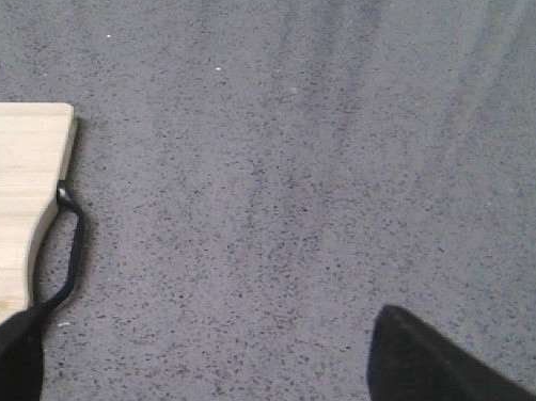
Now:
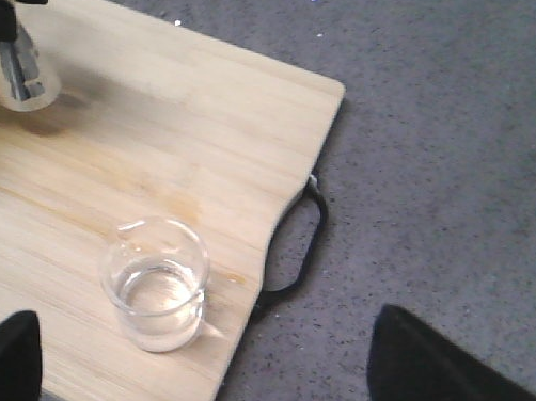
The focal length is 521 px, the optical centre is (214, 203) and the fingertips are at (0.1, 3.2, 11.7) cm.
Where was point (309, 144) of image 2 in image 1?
[49, 162]
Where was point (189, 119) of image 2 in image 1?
out of view
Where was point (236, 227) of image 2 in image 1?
out of view
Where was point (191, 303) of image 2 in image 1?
out of view
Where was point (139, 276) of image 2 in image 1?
out of view
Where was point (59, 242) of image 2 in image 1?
out of view
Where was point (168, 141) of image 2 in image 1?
out of view
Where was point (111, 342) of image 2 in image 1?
out of view
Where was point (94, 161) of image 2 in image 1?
out of view
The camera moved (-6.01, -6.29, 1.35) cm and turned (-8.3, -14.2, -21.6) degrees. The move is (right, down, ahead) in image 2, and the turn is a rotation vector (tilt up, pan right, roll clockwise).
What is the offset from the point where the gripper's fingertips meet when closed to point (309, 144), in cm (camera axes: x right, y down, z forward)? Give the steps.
Match in image 1: (49, 162)
Lens distortion: small
With the camera's turn undone = (49, 162) rotated by (8.3, 14.2, 21.6) degrees = (218, 55)
Disparity in x = 218 - 309 = -91 px
Pixels from centre = 218 - 214 = 4 px
Depth = (focal length * move right - pixels from centre * move ahead) / disparity = (521 * (-6.01) - 4 * 1.35) / (-91) = (-3131.21 - 5.4) / (-91) = -3136.61 / (-91) = 34.5 cm
Right of the camera = (x - centre x) * depth / focal length = (309 - 214) * 34.5 / 521 = 6.3 cm
Down from the camera = (y - centre y) * depth / focal length = (144 - 203) * 34.5 / 521 = -3.9 cm
From the fingertips = (right, down, depth) - fingertips = (6.3, -3.9, 34.5) - (0.1, 3.2, 11.7) = (6.2, -7.1, 22.8) cm
Is that point where the fingertips would close? no
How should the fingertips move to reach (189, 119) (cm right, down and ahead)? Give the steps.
Match in image 1: out of view, so can't triangulate
Estimated depth: about 35.6 cm
Right of the camera = (x - centre x) * depth / focal length = (189 - 214) * 35.6 / 521 = -1.7 cm
Down from the camera = (y - centre y) * depth / focal length = (119 - 203) * 35.6 / 521 = -5.7 cm
From the fingertips = (right, down, depth) - fingertips = (-1.7, -5.7, 35.6) - (0.1, 3.2, 11.7) = (-1.8, -8.9, 23.9) cm
Is that point where the fingertips would close? no
